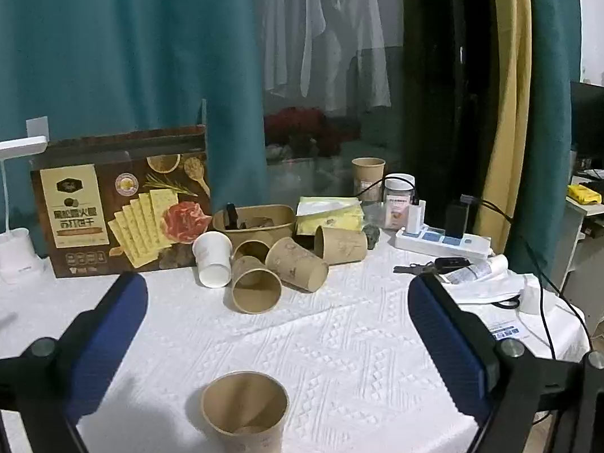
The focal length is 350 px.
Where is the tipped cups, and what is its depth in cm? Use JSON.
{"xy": [254, 291], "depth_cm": 51.3}
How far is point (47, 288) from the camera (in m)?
0.521
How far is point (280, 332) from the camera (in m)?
0.445
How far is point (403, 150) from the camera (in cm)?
133.4
